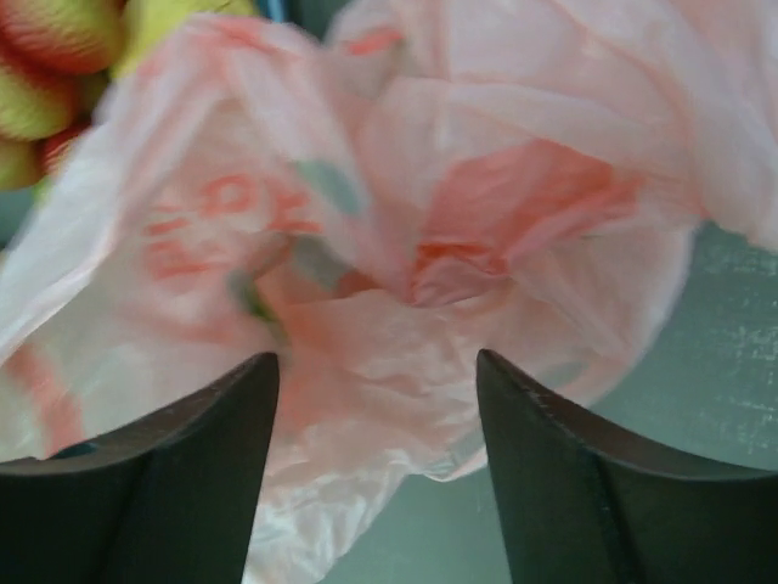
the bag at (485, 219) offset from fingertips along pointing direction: 4.9 cm
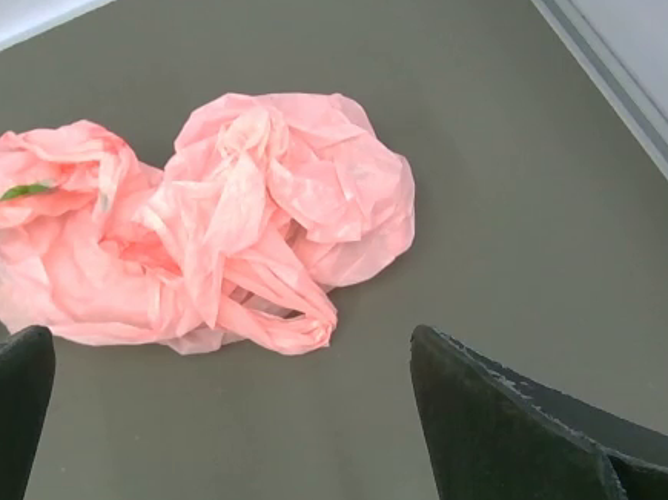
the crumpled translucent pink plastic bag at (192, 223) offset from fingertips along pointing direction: 16.0 cm
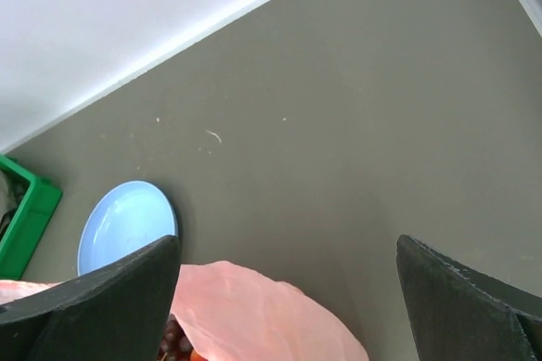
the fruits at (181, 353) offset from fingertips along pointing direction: 4.6 cm
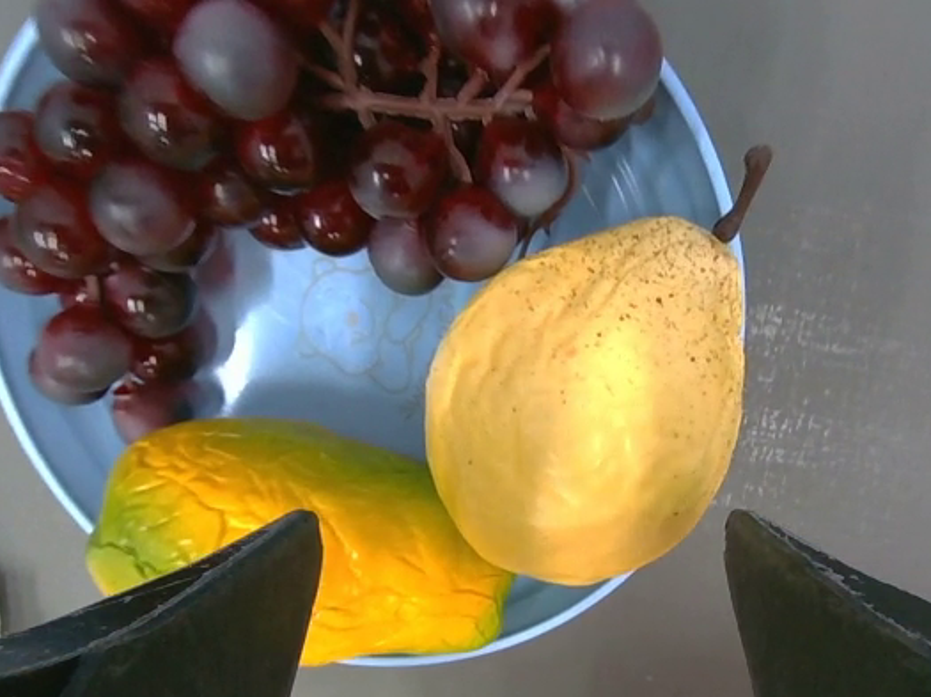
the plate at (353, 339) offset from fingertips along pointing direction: 7.1 cm
